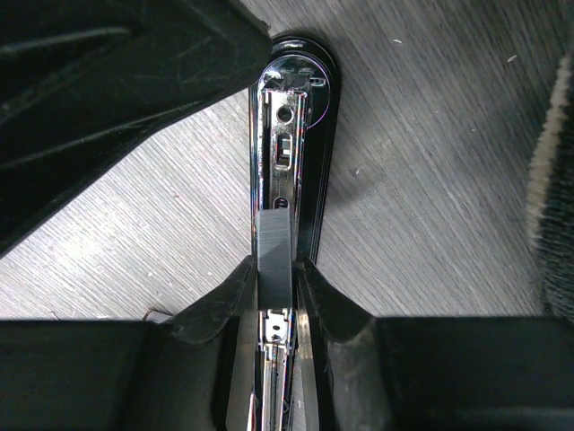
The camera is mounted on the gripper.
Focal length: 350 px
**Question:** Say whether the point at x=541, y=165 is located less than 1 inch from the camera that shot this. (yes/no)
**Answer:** No

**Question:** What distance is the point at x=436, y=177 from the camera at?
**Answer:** ~6.2 inches

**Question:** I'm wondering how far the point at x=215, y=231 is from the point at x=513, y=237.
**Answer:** ~5.8 inches

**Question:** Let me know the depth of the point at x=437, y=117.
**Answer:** ~5.6 inches

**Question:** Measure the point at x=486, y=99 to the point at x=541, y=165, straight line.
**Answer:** ~3.4 inches

